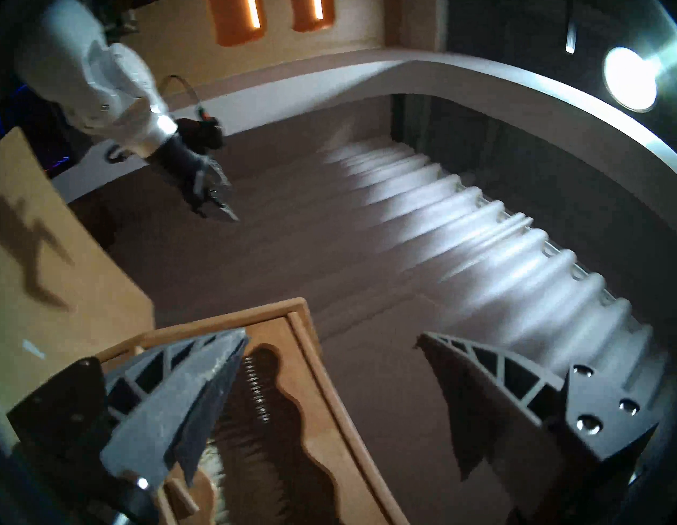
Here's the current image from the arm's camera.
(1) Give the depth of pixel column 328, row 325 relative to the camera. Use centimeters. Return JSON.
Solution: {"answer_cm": 131}
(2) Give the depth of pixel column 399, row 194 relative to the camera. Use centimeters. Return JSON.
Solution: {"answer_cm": 202}
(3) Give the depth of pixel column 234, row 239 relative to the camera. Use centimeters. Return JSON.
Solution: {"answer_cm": 182}
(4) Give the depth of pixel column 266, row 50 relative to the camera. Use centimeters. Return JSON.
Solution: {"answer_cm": 176}
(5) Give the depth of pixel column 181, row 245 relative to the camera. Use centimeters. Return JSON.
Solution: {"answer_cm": 182}
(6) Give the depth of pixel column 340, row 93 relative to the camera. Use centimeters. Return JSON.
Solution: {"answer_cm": 169}
